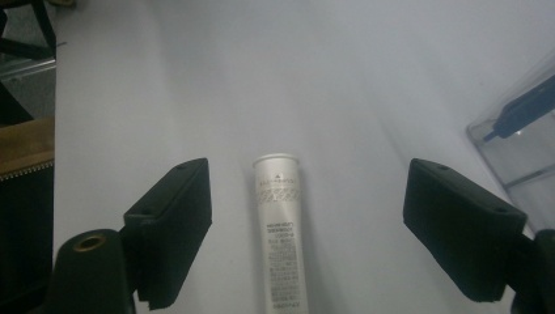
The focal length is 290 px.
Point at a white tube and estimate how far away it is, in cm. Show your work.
Pixel: (278, 186)
Edge pixels: (262, 235), (300, 233)
Size in pixels = √((300 − 262)² + (235 − 233)²) = 38 px
Real size ≈ 1.9 cm
Distance from the camera = focal length × real size ÷ size in pixels = 290 × 1.9 ÷ 38 = 14.5 cm
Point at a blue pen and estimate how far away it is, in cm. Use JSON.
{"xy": [533, 105], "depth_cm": 13.5}
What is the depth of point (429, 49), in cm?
20.8
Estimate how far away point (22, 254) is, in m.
0.18
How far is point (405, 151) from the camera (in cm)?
17.7
